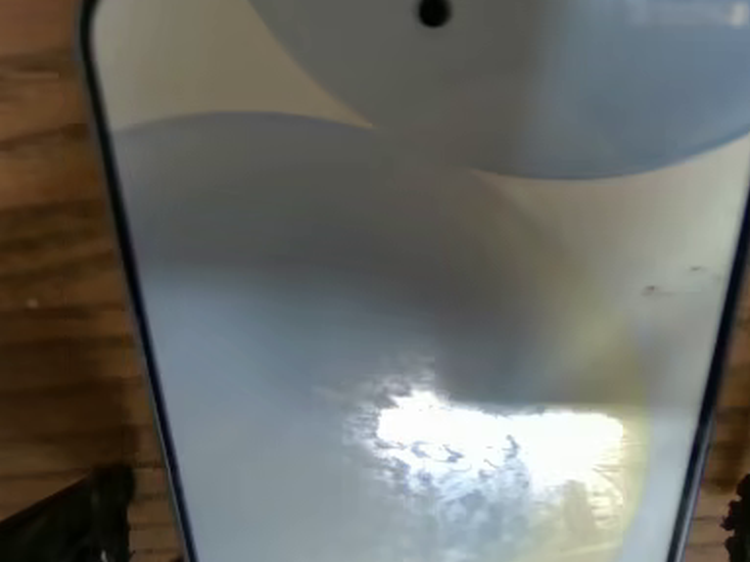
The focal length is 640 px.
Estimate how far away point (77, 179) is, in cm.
8.0
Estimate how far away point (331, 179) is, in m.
0.076
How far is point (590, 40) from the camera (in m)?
0.068
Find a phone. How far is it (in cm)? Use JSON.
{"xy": [437, 141], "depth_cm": 7.4}
